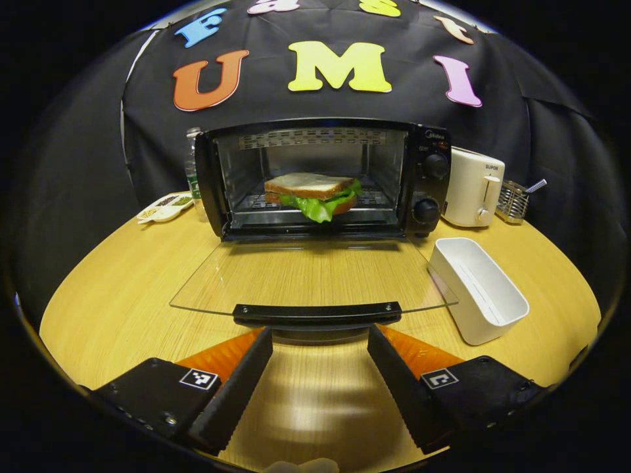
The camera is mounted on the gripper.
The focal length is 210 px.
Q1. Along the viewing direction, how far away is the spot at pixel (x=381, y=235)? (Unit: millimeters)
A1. Approximately 284 millimeters

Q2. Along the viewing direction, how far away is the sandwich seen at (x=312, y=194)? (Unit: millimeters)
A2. Approximately 262 millimeters

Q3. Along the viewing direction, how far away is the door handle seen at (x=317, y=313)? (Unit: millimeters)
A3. Approximately 153 millimeters

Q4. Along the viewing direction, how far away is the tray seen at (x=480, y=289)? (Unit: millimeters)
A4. Approximately 188 millimeters

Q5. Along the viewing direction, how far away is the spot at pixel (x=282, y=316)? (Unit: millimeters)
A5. Approximately 150 millimeters

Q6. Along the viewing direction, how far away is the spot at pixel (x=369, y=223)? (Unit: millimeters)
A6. Approximately 288 millimeters

